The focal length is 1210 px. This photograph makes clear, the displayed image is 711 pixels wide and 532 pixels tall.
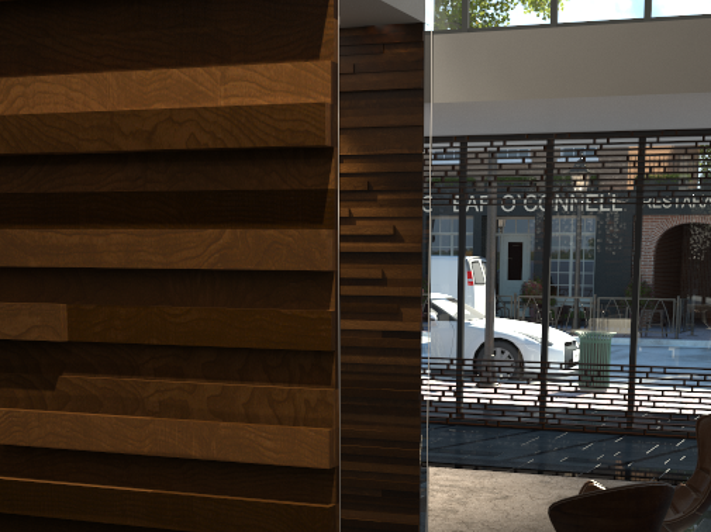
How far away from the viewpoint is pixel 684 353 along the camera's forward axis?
11.2 m

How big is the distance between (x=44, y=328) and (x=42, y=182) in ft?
0.61

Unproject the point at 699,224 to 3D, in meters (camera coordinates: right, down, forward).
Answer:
(3.13, -0.38, 11.17)

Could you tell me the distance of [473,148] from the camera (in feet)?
39.6

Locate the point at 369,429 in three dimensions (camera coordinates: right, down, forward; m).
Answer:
(0.02, 0.21, 1.55)

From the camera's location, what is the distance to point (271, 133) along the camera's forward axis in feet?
4.82

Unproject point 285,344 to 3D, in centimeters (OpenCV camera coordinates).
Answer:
(-8, 9, 148)

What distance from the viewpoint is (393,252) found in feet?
5.33

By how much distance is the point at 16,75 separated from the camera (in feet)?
5.41

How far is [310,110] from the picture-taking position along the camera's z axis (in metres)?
1.45

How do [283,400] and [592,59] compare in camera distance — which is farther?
[592,59]

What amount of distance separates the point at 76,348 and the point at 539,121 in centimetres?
952

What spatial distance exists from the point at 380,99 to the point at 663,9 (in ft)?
33.9

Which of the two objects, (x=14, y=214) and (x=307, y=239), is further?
(x=14, y=214)

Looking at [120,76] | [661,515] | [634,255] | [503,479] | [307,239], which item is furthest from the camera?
[634,255]

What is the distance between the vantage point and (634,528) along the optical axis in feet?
11.6

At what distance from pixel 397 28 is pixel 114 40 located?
0.35 meters

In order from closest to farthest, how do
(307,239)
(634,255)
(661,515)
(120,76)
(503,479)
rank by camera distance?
(307,239) → (120,76) → (661,515) → (503,479) → (634,255)

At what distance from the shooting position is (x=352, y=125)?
1509 mm

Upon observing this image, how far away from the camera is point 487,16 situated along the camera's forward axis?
12030 millimetres

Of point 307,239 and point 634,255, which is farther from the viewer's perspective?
point 634,255

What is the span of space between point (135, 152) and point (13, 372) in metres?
0.35

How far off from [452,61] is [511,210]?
254cm
